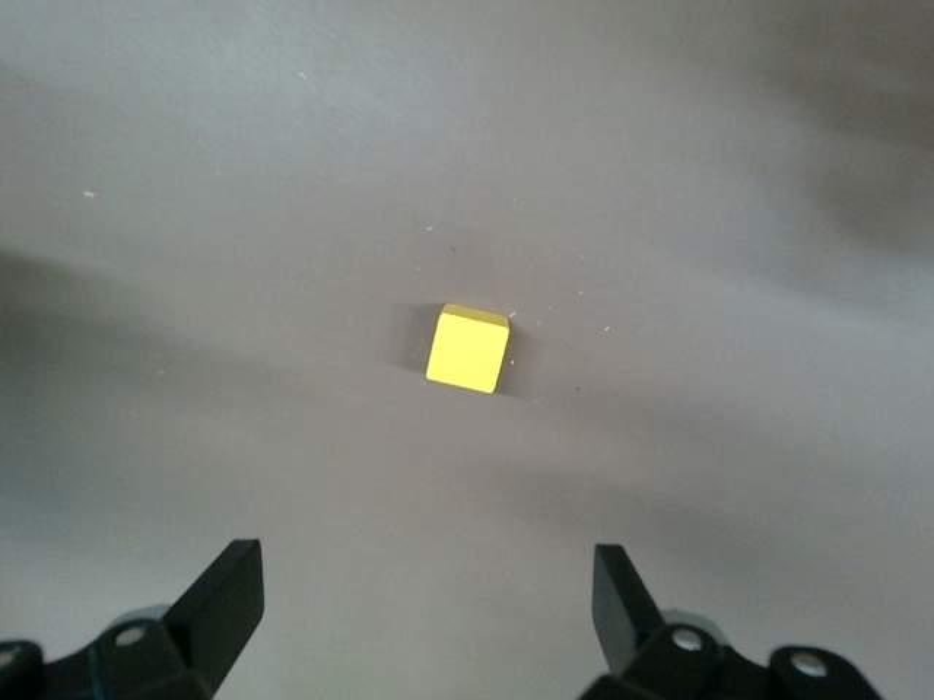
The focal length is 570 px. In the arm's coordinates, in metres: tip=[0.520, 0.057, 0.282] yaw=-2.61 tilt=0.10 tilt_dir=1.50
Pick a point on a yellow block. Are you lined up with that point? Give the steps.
Yellow block: at (469, 349)
Where the gripper would land: (471, 370)
Error right in the image ≈ 0.000 m
Error up in the image ≈ 0.015 m
Image right, in the arm's axes = (cos(yaw), sin(yaw)) = (cos(-2.61), sin(-2.61)) = (-0.862, -0.507)
Image up, in the arm's axes = (-sin(yaw), cos(yaw)) = (0.507, -0.862)
Move = error right × image right + error up × image up = 0.000 × (-0.862, -0.507) + 0.015 × (0.507, -0.862) = (0.008, -0.013) m
Goal = tip + move = (0.520, 0.057) + (0.008, -0.013) = (0.528, 0.044) m
Distance to move = √(0.008² + (-0.013)²) = 0.015 m
Lined up (within 0.02 m)? 0.015 < 0.02, so yes
